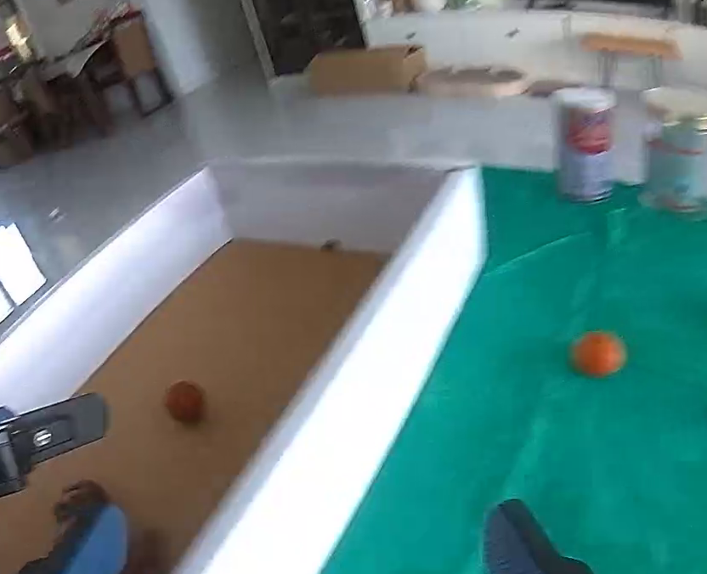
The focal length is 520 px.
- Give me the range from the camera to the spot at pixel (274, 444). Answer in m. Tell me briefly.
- That's 0.23 meters.
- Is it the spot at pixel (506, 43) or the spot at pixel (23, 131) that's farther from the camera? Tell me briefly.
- Looks like the spot at pixel (23, 131).
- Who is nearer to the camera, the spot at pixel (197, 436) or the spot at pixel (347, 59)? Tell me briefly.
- The nearer one is the spot at pixel (197, 436).
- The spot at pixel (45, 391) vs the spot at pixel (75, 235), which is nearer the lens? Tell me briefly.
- The spot at pixel (45, 391) is closer to the camera.
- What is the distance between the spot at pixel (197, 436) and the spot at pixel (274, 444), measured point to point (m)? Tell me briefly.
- They're about 0.15 meters apart.
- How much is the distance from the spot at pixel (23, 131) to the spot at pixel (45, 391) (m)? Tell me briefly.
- It comes to 4.68 meters.
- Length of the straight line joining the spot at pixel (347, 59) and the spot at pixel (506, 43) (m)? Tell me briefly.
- I'd say 0.87 meters.
